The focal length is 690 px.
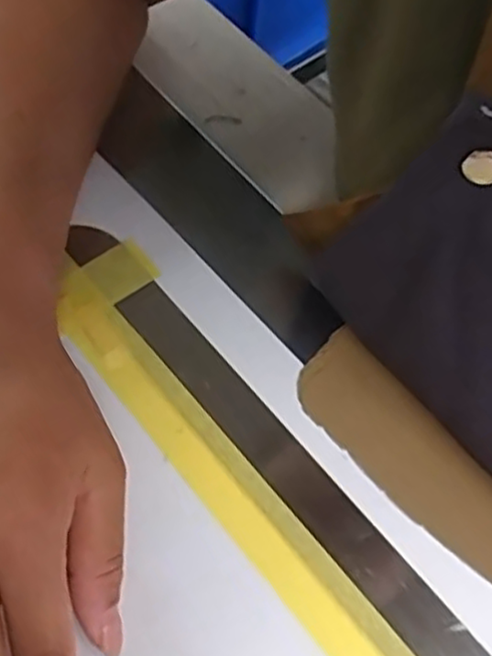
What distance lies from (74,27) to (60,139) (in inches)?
1.98

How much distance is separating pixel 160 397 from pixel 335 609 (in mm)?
104

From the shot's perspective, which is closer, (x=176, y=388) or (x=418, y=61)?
(x=418, y=61)

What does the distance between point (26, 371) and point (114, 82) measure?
6.19 inches

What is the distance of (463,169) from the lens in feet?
0.732

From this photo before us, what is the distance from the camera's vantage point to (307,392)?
28.7cm

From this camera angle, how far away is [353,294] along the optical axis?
264mm

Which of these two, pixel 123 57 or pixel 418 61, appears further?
pixel 123 57

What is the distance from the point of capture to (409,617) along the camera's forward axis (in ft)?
0.825

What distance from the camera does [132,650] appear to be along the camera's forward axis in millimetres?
236

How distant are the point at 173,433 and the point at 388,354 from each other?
8.8 cm

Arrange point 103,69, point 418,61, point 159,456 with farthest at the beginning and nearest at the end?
point 103,69, point 159,456, point 418,61

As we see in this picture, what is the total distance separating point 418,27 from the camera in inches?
9.19

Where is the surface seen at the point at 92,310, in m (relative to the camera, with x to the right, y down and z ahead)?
(-0.067, -0.007, 0.294)

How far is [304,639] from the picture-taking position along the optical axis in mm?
244

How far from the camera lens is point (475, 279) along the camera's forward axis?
0.779ft

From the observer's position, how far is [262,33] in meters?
0.642

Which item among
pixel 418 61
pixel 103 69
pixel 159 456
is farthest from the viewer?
pixel 103 69

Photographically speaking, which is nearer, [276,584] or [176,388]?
[276,584]

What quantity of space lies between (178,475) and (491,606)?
4.82 inches

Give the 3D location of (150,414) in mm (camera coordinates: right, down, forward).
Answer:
(-39, 36, 276)

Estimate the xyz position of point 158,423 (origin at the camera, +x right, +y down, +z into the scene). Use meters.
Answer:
(-0.036, 0.039, 0.275)
